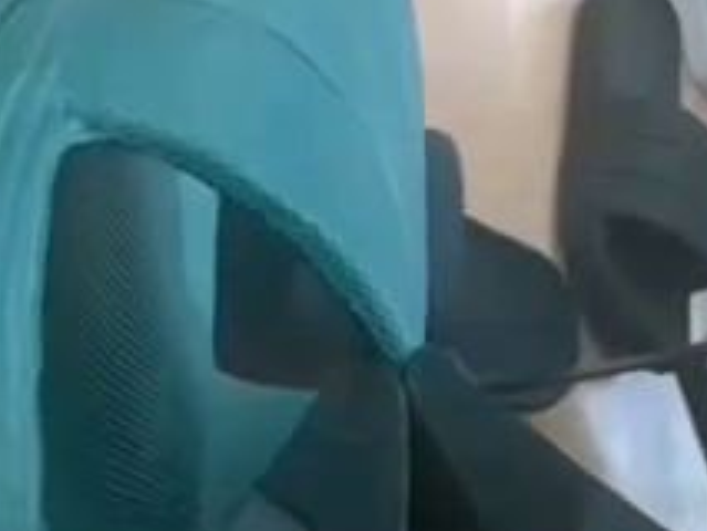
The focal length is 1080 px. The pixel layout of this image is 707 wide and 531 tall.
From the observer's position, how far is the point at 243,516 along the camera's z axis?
0.068 meters

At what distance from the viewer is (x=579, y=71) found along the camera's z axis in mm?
557

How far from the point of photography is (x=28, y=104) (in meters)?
0.094

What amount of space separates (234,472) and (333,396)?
45 mm

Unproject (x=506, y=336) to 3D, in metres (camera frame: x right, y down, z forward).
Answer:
(0.056, 0.026, 0.404)

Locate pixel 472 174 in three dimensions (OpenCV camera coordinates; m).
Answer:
(0.052, -0.040, 0.473)

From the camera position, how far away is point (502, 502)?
0.073 meters

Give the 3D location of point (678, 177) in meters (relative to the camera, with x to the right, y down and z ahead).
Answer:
(0.156, -0.043, 0.523)

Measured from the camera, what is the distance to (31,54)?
0.098m

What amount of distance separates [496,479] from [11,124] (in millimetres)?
51

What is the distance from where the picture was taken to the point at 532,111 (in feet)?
1.704

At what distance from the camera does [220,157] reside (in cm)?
9.7

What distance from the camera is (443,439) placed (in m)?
0.083

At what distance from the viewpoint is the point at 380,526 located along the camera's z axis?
0.219 feet
